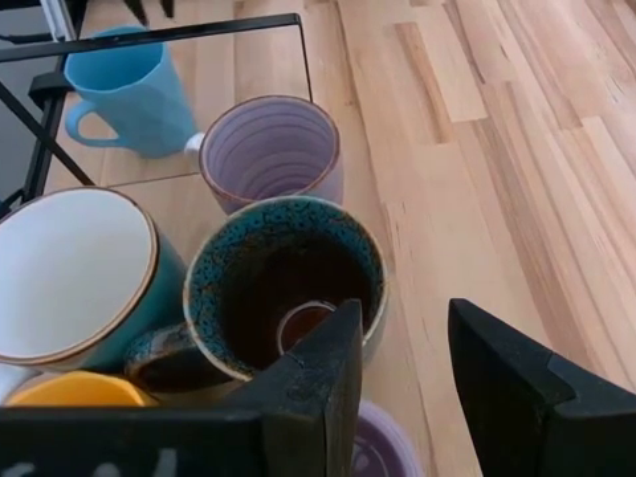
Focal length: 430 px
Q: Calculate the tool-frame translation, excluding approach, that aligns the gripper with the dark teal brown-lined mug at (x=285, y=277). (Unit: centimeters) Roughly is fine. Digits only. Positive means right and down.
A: -7, 7
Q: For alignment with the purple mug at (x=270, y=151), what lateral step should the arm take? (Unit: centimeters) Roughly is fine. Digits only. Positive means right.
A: -8
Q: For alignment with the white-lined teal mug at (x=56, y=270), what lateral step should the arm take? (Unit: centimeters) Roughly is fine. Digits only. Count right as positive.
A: -16
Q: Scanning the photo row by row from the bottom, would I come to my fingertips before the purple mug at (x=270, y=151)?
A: yes
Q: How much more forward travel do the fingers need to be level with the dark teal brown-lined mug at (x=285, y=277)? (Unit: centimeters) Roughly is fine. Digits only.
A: 16
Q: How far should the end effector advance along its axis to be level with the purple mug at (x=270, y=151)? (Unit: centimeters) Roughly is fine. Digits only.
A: 21
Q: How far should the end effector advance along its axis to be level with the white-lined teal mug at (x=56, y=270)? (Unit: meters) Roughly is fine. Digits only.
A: 0.09
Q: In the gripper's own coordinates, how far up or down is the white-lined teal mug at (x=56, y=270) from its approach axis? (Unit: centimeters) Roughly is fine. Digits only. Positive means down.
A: 3
